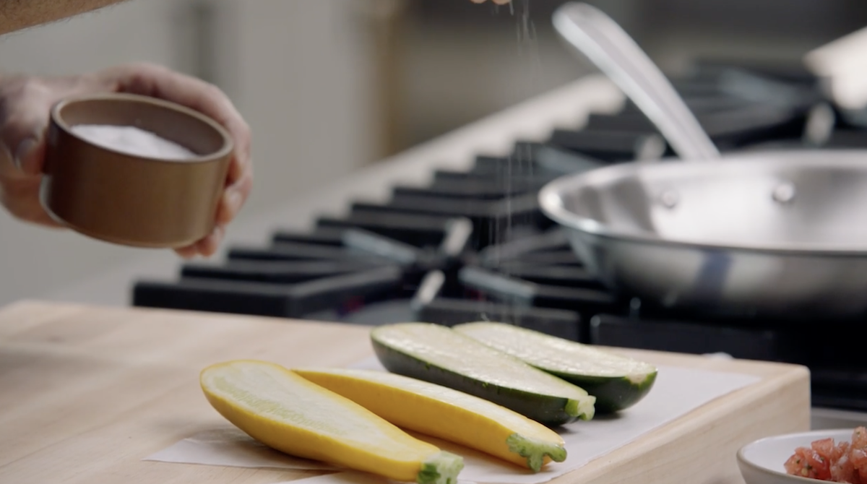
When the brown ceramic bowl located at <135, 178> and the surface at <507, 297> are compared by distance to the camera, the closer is the brown ceramic bowl located at <135, 178>.
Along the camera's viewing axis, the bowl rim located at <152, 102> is 1178 mm out.
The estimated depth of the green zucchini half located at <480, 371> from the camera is 1023 mm.
